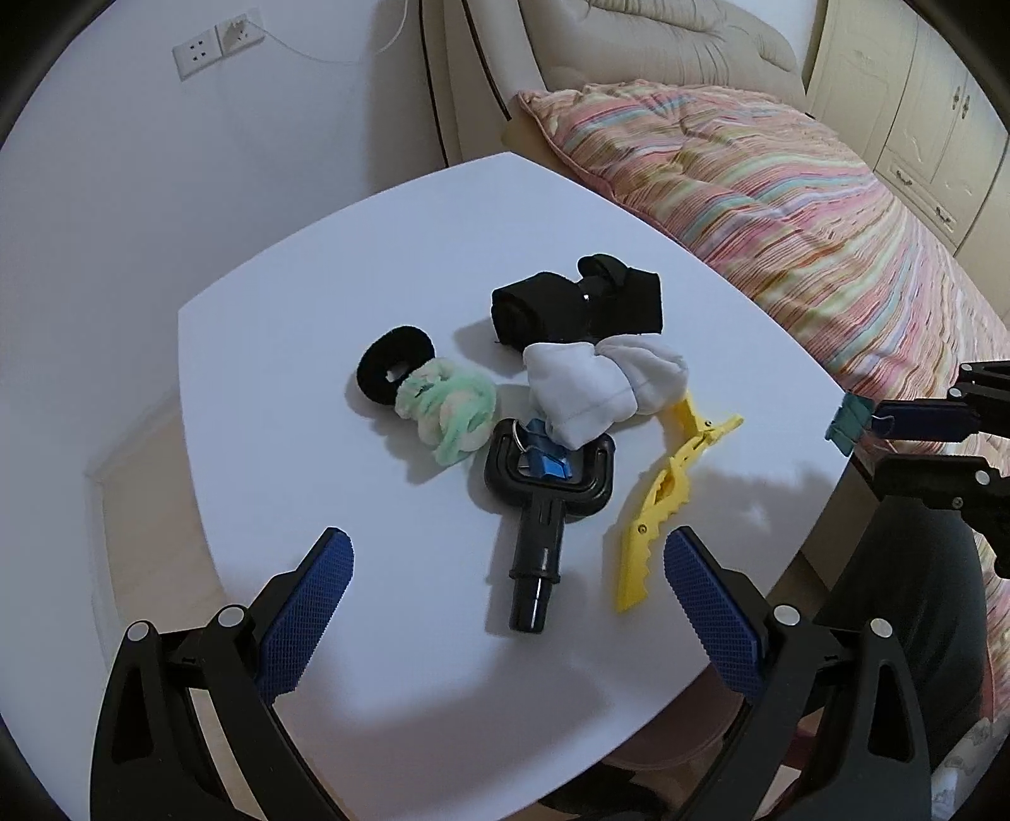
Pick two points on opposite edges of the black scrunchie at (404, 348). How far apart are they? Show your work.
True size ≈ 3.9 cm
Opposite edges: (364, 395), (420, 330)
Size in pixels = √((420 − 364)² + (395 − 330)²) = 86 px
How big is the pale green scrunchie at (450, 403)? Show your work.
True size ≈ 4.0 cm
Opposite edges: (420, 368), (482, 445)
Size in pixels = √((482 − 420)² + (445 − 368)²) = 99 px
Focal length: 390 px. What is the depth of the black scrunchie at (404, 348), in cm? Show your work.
Distance = focal length × true size ÷ size in pixels = 390 × 3.9 ÷ 86 = 17.7 cm
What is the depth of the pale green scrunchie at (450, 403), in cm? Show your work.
Distance = focal length × true size ÷ size in pixels = 390 × 4.0 ÷ 99 = 15.8 cm
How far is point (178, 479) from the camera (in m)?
0.672
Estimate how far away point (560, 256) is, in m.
0.231
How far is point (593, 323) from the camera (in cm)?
17.2
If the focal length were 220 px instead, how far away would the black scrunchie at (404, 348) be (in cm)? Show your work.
Distance = focal length × true size ÷ size in pixels = 220 × 3.9 ÷ 86 = 10.0 cm
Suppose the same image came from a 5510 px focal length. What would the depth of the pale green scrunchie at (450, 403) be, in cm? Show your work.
Distance = focal length × true size ÷ size in pixels = 5510 × 4.0 ÷ 99 = 222.6 cm
